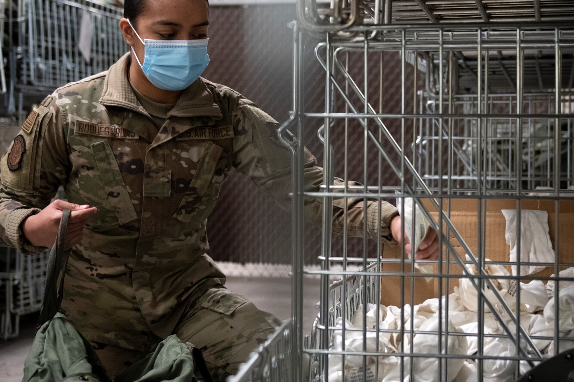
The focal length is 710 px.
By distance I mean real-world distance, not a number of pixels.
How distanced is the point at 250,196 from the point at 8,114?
86.8 inches

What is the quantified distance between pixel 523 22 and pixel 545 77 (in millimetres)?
2679

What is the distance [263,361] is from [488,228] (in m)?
1.08

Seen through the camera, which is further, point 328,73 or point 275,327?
point 275,327

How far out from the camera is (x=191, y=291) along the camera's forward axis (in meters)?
1.90

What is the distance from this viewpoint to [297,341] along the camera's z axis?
1.30 m

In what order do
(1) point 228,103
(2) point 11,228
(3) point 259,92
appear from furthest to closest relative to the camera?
(3) point 259,92, (1) point 228,103, (2) point 11,228

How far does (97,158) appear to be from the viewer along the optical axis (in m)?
1.90

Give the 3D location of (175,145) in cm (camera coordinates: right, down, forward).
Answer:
(-30, -12, 193)

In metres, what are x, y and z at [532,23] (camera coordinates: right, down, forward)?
(0.41, -0.28, 1.18)

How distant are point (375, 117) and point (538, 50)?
1361 mm

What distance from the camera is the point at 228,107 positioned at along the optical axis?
2.02 m

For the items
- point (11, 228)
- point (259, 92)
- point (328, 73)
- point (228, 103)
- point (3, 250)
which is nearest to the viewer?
point (328, 73)

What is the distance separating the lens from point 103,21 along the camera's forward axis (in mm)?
4438

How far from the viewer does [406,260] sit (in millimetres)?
1369

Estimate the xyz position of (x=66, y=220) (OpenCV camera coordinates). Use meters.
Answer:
(-0.46, 0.06, 1.51)

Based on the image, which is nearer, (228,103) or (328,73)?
(328,73)

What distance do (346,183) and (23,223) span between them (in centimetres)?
82

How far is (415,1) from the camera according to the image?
1.86 meters

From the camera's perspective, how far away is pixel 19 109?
3.85 m

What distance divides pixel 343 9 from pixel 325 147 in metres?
0.24

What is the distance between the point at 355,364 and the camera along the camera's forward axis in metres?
1.44

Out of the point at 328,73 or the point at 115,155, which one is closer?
the point at 328,73
